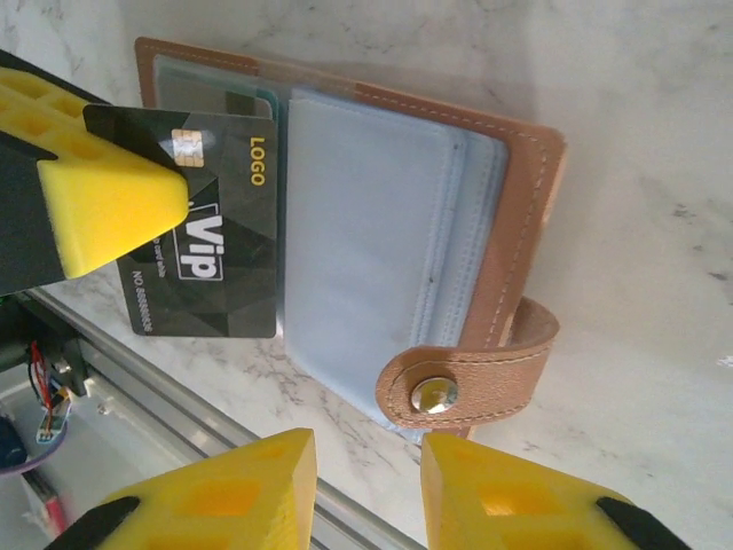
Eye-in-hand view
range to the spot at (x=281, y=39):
13.8 cm
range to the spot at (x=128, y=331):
29.2 cm
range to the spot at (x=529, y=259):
10.2 cm
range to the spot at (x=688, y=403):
10.5 cm
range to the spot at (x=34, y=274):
12.4 cm
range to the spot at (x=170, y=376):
28.2 cm
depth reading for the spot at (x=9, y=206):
11.2 cm
